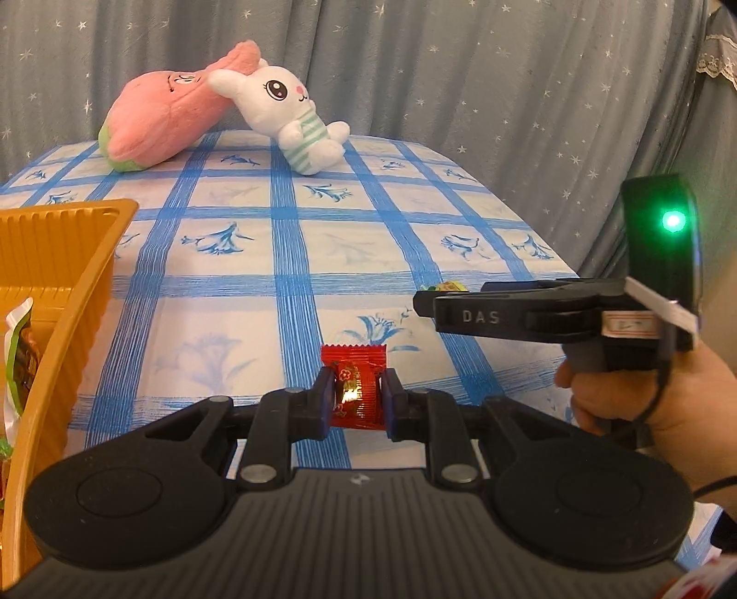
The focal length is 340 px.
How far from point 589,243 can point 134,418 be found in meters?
1.225

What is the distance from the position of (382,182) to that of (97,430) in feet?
1.403

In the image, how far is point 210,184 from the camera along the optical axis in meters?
0.369

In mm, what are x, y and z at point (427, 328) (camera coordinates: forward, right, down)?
(254, 51, 28)

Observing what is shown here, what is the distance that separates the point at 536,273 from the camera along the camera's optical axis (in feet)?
1.137

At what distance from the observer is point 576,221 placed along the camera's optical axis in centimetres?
93.7

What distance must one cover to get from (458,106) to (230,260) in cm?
66.6

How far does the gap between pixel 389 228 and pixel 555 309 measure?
0.749 ft

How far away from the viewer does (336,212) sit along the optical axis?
36.3 cm

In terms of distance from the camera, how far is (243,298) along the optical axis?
242 millimetres

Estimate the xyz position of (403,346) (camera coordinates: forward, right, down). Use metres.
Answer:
(0.236, 0.031, 0.038)

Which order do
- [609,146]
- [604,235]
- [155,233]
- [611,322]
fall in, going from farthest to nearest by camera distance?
[604,235] > [609,146] > [155,233] > [611,322]

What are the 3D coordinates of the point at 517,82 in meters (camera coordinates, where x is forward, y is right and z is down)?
(0.625, 0.366, -0.483)

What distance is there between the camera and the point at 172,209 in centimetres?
31.4

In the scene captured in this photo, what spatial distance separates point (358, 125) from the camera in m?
0.623

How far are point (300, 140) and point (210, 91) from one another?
135 millimetres

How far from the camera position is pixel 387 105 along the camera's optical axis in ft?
2.139

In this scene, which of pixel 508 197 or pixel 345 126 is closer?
pixel 345 126

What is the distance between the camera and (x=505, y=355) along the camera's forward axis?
246mm

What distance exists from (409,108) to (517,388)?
650mm

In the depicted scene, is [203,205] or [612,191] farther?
[612,191]

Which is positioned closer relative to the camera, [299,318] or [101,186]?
[299,318]

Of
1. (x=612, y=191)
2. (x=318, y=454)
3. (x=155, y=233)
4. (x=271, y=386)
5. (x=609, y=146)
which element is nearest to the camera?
(x=318, y=454)
